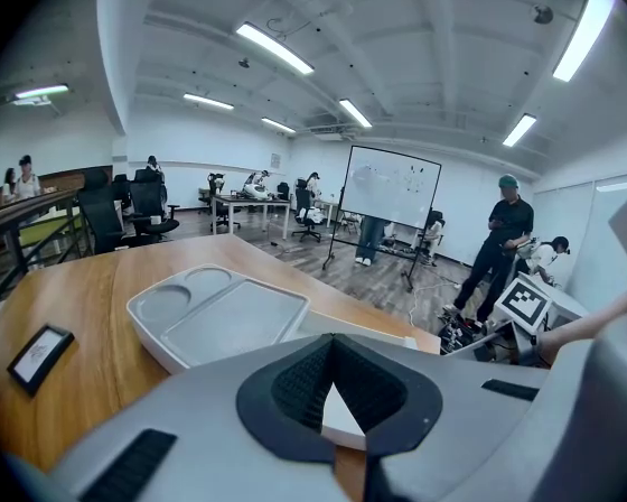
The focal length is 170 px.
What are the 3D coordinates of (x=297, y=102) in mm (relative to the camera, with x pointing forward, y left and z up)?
(4200, 578, 4492)

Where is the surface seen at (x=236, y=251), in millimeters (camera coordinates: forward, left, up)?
(669, 314, -2)

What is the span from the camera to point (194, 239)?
2.343ft

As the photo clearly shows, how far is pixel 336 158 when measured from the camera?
5569 millimetres

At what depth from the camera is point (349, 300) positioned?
46.4 cm

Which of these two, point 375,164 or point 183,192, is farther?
point 183,192

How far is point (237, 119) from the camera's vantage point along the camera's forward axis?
474.4cm

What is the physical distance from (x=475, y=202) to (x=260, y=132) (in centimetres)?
744.7

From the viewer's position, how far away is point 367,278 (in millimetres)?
2492

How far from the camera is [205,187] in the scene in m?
4.967

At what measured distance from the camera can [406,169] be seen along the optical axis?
6.702 ft

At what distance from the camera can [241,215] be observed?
500.5 centimetres

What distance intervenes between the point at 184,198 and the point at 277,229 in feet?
10.918

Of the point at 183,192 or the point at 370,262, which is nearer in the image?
the point at 370,262

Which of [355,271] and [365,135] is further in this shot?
[365,135]

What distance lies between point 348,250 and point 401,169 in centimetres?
195.0

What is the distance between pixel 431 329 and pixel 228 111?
7.278 m

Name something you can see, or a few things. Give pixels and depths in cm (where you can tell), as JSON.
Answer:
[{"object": "whiteboard", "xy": [391, 187], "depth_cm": 218.2}, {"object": "person", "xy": [505, 247]}]
